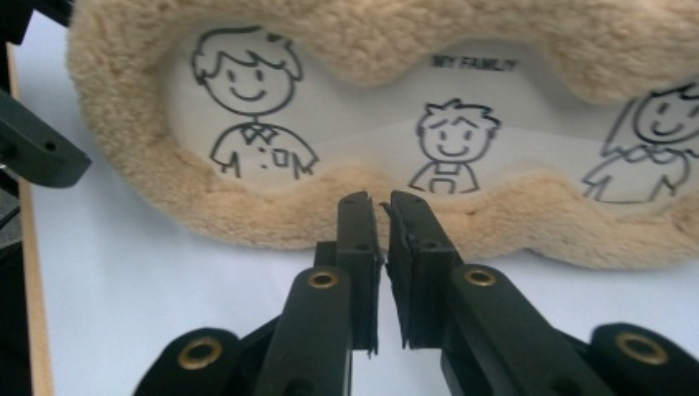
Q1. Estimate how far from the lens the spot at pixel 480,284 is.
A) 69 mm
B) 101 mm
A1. A) 69 mm

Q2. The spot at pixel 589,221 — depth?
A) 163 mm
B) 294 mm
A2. A) 163 mm

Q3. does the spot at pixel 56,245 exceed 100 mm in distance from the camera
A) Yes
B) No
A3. A) Yes

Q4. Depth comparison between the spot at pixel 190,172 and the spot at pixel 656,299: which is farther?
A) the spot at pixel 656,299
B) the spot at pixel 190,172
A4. A) the spot at pixel 656,299

